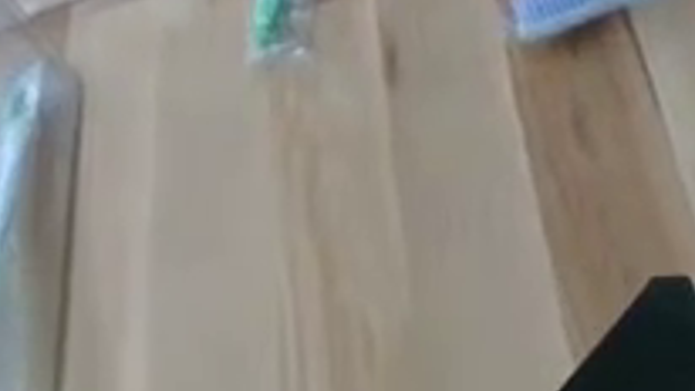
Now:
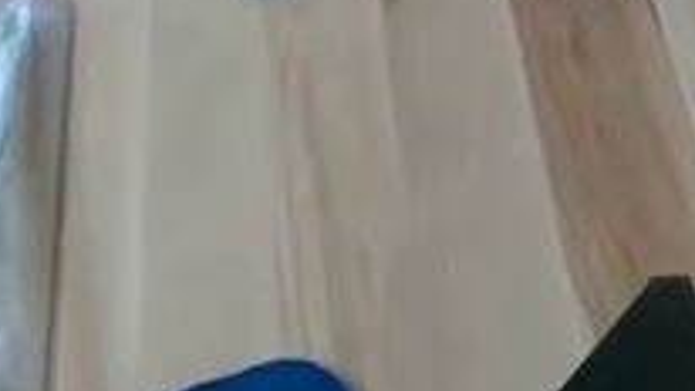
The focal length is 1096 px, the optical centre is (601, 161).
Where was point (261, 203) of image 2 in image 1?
[266, 282]
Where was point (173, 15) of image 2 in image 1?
[181, 93]
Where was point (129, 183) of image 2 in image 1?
[135, 261]
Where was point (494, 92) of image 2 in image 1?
[496, 173]
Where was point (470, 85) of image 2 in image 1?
[473, 166]
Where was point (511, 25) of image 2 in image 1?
[513, 106]
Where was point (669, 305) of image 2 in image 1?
on the gripper
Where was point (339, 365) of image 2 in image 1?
out of view
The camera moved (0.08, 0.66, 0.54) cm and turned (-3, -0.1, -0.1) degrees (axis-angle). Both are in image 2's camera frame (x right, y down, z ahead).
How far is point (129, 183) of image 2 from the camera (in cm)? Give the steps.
Same point in image 1: (135, 261)
Lens distortion: small
Without the rotation = (135, 261) rotated by (3, 0.1, 0.1) degrees = (139, 202)
Parallax in y = 202 - 183 = 19 px
Pixels from centre = 202 - 161 = 41 px
Depth = (focal length * move down - pixels from centre * move ahead) / parallax = (1096 * 0.66 - 41 * 0.54) / 19 = (723.36 - 22.14) / 19 = 701.22 / 19 = 36.9 cm
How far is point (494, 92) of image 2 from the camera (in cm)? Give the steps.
Same point in image 1: (496, 173)
Lens distortion: small
Without the rotation = (496, 173) rotated by (3, 0.1, 0.1) degrees = (498, 115)
Parallax in y = 115 - 92 = 23 px
Pixels from centre = 115 - 161 = -46 px
Depth = (focal length * move down - pixels from centre * move ahead) / parallax = (1096 * 0.66 - (-46) * 0.54) / 23 = (723.36 - (-24.84)) / 23 = 748.2 / 23 = 32.5 cm
